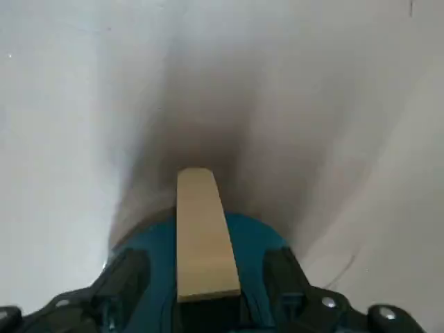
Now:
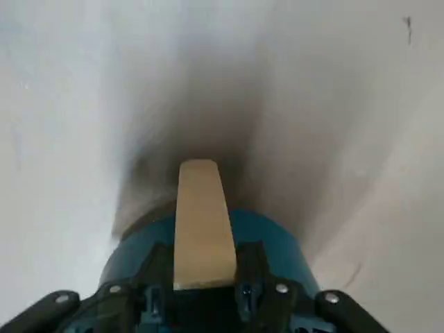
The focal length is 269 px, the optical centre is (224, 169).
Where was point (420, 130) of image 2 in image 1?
[415, 116]
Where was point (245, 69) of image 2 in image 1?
[239, 45]
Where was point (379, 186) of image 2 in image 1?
[373, 173]
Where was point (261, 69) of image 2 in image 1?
[256, 46]
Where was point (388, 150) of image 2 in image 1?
[382, 136]
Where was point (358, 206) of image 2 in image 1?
[352, 194]
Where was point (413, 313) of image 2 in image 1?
[404, 306]
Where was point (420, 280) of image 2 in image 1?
[411, 272]
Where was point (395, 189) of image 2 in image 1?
[388, 177]
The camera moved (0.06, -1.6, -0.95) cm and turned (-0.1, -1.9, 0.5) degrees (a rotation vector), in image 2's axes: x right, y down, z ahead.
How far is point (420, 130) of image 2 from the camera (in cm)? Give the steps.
Match in image 1: (415, 116)
Lens distortion: small
Corrected for the turn = (415, 116) rotated by (0.1, 1.9, -0.5) degrees = (428, 112)
Disparity in y = 112 - 130 = -18 px
Pixels from centre = 112 - 169 = -57 px
Depth = (focal length * move down - pixels from centre * move ahead) / disparity = (269 * (-1.6) - (-57) * (-0.95)) / (-18) = (-430.4 - 54.15) / (-18) = -484.55 / (-18) = 26.9 cm
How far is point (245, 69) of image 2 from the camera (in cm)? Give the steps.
Match in image 1: (239, 45)
Lens distortion: small
Corrected for the turn = (239, 45) rotated by (0.1, 1.9, -0.5) degrees = (247, 44)
Disparity in y = 44 - 69 = -25 px
Pixels from centre = 44 - 169 = -125 px
Depth = (focal length * move down - pixels from centre * move ahead) / disparity = (269 * (-1.6) - (-125) * (-0.95)) / (-25) = (-430.4 - 118.75) / (-25) = -549.15 / (-25) = 22.0 cm
